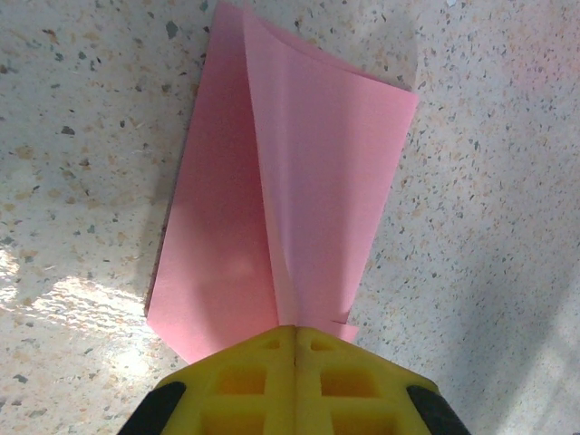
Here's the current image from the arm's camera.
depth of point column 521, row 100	19.0 cm
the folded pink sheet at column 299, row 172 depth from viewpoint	13.2 cm
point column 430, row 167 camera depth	17.1 cm
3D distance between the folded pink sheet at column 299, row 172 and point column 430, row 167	7.5 cm
